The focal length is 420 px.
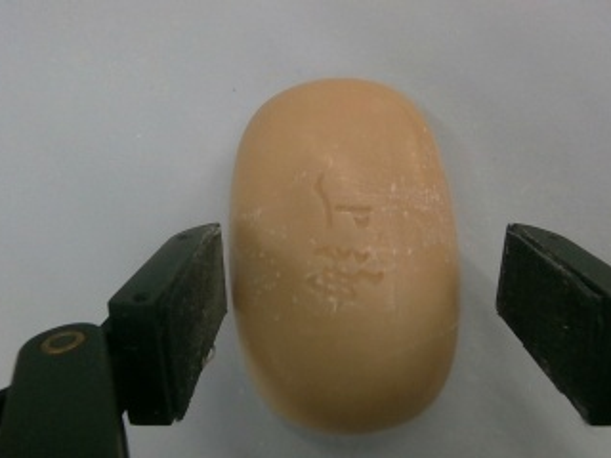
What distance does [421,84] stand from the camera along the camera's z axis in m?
0.127

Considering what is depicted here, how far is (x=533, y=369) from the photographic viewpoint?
4.39 inches

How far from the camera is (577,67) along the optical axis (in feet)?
0.404

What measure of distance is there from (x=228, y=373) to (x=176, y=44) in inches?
4.10

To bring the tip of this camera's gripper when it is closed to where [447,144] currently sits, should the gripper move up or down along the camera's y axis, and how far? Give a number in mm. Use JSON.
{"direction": "up", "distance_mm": 32}

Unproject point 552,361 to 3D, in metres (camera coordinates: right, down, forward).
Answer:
(0.046, 0.025, 0.074)

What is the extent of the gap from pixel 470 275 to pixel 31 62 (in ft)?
0.512

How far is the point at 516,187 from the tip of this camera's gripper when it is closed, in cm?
5.1

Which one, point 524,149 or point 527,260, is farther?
point 524,149

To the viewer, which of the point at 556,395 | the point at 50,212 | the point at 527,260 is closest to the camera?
the point at 527,260

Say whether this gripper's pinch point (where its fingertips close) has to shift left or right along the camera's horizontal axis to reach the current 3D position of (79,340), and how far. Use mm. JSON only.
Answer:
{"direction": "left", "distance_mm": 50}

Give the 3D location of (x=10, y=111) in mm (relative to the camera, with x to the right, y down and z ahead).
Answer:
(-95, -38, 139)

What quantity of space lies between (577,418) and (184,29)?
0.166m

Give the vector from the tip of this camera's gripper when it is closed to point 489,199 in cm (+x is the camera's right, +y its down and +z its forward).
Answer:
(3.9, -1.5, 0.8)

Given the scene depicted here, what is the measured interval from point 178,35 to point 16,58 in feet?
0.180

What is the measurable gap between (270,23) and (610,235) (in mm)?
123

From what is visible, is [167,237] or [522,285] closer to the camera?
[522,285]

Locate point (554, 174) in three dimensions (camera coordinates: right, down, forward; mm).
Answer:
(74, -16, 119)

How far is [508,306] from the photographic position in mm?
89

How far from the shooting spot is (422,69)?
128mm

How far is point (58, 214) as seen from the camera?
0.433ft

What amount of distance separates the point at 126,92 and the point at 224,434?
0.357 ft

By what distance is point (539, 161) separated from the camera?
4.72 inches

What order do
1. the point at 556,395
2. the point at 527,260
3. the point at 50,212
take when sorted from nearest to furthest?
1. the point at 527,260
2. the point at 556,395
3. the point at 50,212

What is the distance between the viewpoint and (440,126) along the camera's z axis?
0.125 m

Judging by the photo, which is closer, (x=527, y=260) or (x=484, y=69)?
(x=527, y=260)

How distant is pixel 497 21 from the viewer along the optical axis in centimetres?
12.8
